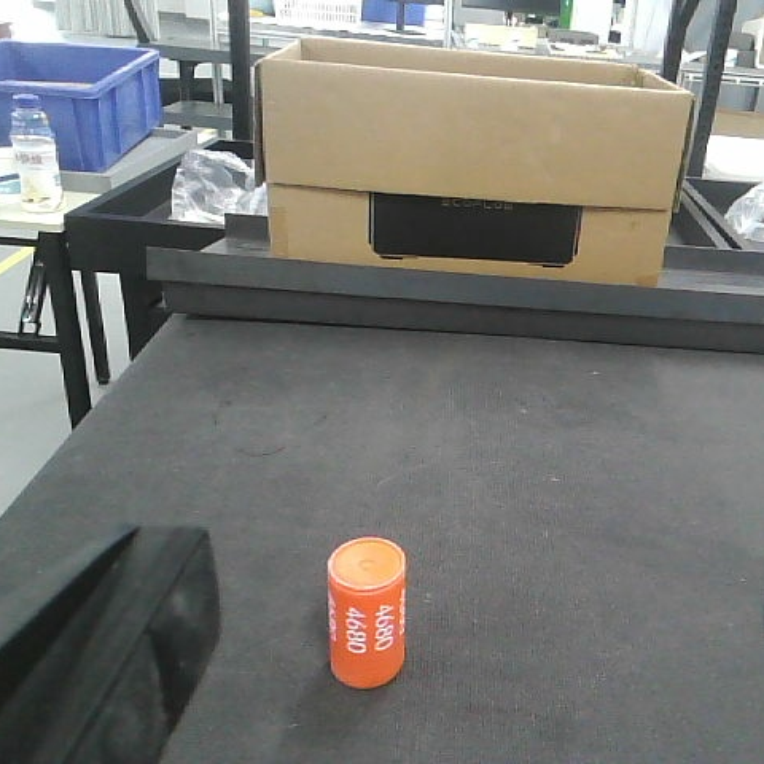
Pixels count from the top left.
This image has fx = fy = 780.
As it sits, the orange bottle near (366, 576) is 81 mm tall.
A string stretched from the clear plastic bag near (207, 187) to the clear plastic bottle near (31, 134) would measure 271 mm.
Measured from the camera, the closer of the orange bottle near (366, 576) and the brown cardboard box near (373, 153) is the orange bottle.
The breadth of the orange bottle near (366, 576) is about 44 mm.
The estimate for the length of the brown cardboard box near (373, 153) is 458 mm.
